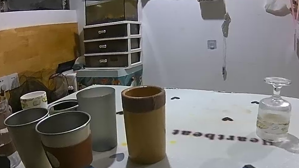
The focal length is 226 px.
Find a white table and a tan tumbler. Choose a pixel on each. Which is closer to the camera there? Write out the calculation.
White table: at (210, 158), depth ≈ 39.3 cm
Tan tumbler: at (145, 123), depth ≈ 35.5 cm
Depths: 35.5 < 39.3
Closer: tan tumbler
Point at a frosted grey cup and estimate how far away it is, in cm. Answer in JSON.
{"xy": [99, 118], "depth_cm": 40.1}
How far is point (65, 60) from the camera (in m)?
1.497
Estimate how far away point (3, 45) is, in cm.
98.8
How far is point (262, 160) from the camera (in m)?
0.374
